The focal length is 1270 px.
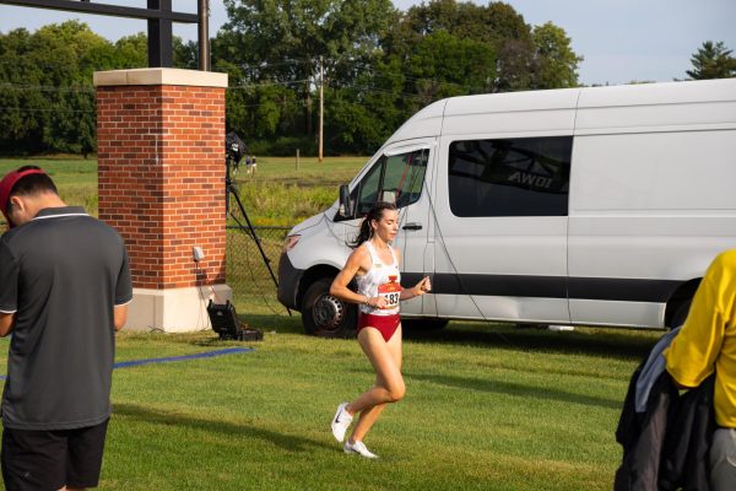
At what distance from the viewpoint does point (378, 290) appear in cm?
804

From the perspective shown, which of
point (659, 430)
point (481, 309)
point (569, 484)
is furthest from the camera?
point (481, 309)

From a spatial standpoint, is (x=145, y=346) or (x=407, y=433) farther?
(x=145, y=346)

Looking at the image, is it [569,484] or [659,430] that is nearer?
[659,430]

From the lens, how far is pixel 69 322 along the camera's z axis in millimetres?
4938

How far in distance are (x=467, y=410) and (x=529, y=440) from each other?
4.10 feet

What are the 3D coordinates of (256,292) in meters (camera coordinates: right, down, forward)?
(-1.95, 0.83, 22.22)

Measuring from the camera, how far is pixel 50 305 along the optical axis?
490 cm

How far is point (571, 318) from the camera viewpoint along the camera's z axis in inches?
533

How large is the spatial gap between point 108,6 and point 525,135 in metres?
5.36

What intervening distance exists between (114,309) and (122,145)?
433 inches

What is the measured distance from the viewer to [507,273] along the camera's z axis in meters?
13.9

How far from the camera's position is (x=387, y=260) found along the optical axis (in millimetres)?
8195

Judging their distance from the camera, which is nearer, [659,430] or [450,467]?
[659,430]

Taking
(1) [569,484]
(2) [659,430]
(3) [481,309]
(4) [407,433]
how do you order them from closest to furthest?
(2) [659,430]
(1) [569,484]
(4) [407,433]
(3) [481,309]

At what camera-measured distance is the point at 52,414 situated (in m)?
4.90

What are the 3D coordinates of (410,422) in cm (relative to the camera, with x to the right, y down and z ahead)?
(31, 132, 941)

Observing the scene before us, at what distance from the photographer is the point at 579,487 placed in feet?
23.5

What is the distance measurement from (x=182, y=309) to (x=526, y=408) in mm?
6675

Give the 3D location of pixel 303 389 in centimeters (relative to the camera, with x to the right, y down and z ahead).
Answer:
(-56, 125, 1095)

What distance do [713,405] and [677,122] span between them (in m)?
8.87

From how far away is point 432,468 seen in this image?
759 centimetres

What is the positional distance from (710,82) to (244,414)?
20.2 ft
